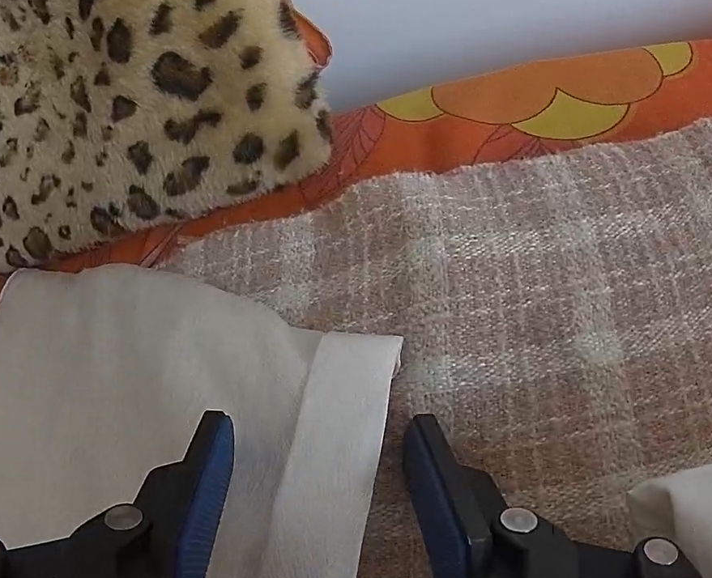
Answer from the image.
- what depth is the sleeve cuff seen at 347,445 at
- The camera is 123 mm from the sleeve cuff seen at 347,445.
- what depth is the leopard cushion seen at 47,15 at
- The camera is 165 mm from the leopard cushion seen at 47,15.
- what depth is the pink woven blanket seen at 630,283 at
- The camera is 124 mm from the pink woven blanket seen at 630,283.
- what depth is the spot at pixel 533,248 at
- The camera is 142 mm from the spot at pixel 533,248.
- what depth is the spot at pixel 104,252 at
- The camera is 231 mm from the spot at pixel 104,252.
